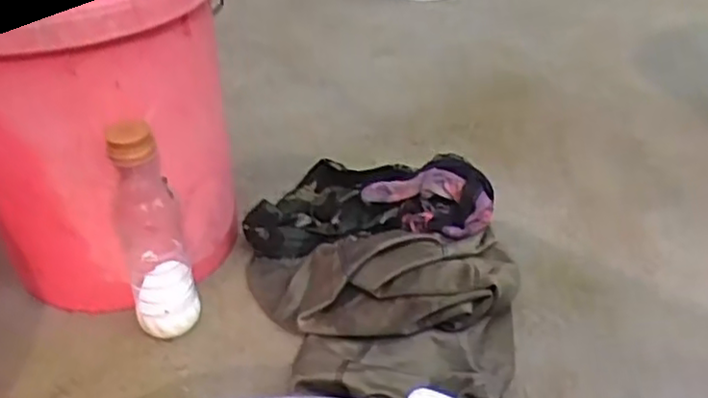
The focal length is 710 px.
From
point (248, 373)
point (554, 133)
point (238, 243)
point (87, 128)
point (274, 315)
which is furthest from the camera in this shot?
point (554, 133)

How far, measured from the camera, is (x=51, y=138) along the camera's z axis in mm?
630

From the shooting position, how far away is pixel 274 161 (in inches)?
42.73

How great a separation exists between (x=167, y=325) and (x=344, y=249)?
205 mm

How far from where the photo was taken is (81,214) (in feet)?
2.29

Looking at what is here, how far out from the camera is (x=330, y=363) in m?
0.68

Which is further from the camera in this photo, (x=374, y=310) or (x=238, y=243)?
(x=238, y=243)

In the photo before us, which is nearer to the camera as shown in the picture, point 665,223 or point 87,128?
point 87,128

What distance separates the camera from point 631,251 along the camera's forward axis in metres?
0.86

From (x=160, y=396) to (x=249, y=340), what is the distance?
4.40 inches

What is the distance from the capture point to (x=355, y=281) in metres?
0.76

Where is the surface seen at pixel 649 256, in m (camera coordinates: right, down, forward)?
(0.357, 0.069, 0.854)

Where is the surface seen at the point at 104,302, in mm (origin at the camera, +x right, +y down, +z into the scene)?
(-279, 116, 792)

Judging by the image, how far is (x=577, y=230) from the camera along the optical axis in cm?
88.6

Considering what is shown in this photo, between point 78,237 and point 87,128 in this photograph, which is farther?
point 78,237

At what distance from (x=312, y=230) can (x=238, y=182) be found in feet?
0.49

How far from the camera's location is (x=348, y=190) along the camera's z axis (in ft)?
3.07

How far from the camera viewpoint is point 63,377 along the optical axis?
72.6 cm

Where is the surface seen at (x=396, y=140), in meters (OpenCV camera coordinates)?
(0.066, -0.090, 1.094)

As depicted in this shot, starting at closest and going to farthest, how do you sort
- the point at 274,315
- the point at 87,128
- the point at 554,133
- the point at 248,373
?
the point at 87,128
the point at 248,373
the point at 274,315
the point at 554,133

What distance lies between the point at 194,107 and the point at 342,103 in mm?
484

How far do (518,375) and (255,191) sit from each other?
433 mm

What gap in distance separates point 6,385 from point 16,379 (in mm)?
12
